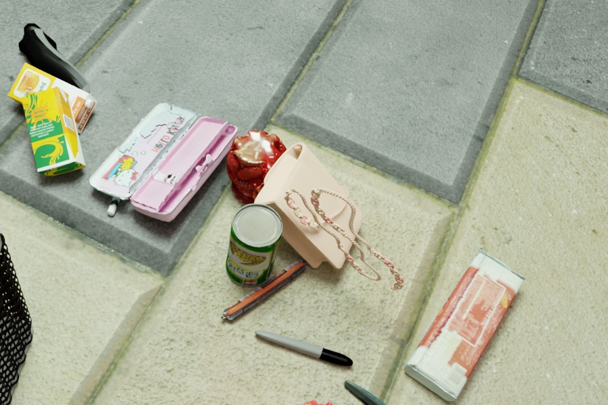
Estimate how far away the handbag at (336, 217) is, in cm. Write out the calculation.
Opposite edges: (276, 160), (397, 289)
Real span ≈ 23.8 cm
Span in pixels = √((397 - 276)² + (289 - 160)²) = 177 px
Focal length ≈ 620 px
Distance = focal length × real span / span in pixels = 620 × 23.8 / 177 = 83.4 cm
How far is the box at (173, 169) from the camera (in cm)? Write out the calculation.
Opposite edges: (195, 113), (108, 215)
Real span ≈ 20.1 cm
Span in pixels = √((195 - 108)² + (215 - 113)²) = 134 px
Distance = focal length × real span / span in pixels = 620 × 20.1 / 134 = 93.0 cm
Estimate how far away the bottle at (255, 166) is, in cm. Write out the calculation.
Opposite edges: (275, 134), (235, 197)
Real span ≈ 10.9 cm
Span in pixels = √((275 - 235)² + (197 - 134)²) = 75 px
Distance = focal length × real span / span in pixels = 620 × 10.9 / 75 = 90.1 cm
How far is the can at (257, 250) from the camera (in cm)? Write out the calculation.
Opposite edges: (260, 204), (247, 286)
Real span ≈ 11.3 cm
Span in pixels = √((260 - 247)² + (286 - 204)²) = 83 px
Distance = focal length × real span / span in pixels = 620 × 11.3 / 83 = 84.4 cm
